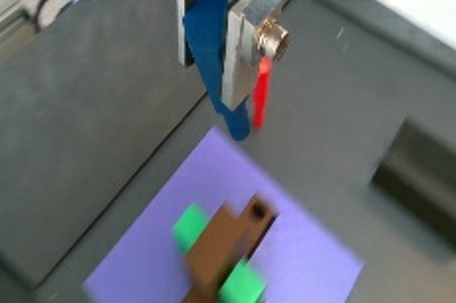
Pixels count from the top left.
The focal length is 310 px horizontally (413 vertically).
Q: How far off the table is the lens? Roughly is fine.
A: 418 mm
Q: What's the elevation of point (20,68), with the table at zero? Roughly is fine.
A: 148 mm
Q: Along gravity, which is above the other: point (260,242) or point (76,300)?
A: point (260,242)
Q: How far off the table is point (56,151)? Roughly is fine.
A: 77 mm
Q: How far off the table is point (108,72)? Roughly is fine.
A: 96 mm
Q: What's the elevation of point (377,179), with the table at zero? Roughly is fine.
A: 15 mm
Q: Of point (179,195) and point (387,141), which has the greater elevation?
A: point (179,195)
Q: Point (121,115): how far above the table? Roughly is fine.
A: 56 mm
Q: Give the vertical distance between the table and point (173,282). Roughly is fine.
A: 54 mm
